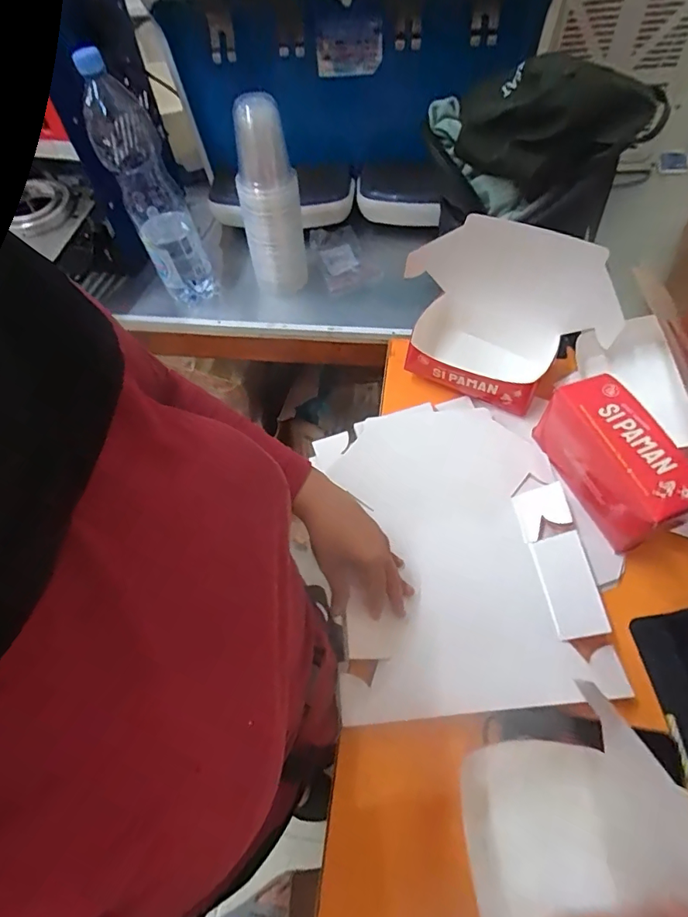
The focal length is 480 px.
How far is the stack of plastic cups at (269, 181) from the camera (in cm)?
73.2
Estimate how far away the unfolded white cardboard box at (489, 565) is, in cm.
56.8
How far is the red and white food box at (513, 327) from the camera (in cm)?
63.2
